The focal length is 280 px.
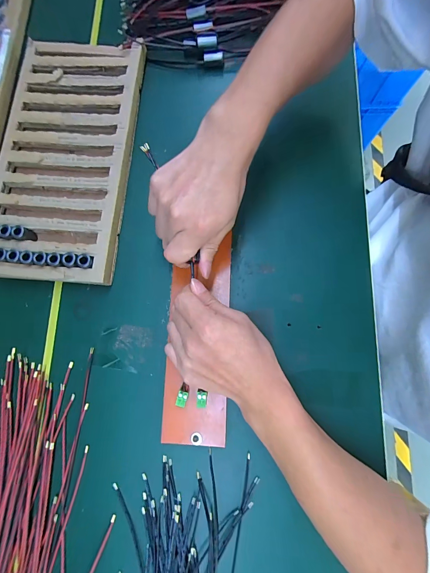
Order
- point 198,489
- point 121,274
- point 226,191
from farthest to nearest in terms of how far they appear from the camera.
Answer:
point 121,274
point 198,489
point 226,191

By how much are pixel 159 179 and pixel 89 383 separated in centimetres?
24.8

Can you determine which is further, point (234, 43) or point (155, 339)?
point (234, 43)

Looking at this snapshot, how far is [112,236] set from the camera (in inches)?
14.02

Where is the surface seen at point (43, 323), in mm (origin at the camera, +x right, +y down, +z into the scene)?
(-221, 48, 353)

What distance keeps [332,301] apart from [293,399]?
14.0 centimetres

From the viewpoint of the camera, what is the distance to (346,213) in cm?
38.2

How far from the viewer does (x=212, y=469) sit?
308mm

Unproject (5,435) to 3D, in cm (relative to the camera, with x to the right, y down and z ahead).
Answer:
(-24.8, 17.6, 32.1)

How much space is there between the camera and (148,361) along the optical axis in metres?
0.336

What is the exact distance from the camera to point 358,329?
349 mm

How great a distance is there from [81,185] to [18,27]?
0.299 metres

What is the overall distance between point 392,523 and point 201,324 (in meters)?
0.224

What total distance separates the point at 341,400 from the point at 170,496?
8.50 inches

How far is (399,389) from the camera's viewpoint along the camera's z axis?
0.962 feet

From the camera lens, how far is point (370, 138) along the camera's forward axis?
3.815 feet

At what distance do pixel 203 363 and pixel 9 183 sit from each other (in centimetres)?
35.6

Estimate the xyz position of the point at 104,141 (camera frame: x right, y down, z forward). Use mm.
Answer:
(-150, -195, 380)

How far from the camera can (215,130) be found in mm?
270

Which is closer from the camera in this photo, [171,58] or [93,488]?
[93,488]

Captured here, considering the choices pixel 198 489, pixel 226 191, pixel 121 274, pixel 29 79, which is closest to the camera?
pixel 226 191

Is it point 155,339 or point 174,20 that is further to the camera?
point 174,20

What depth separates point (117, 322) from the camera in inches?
13.76
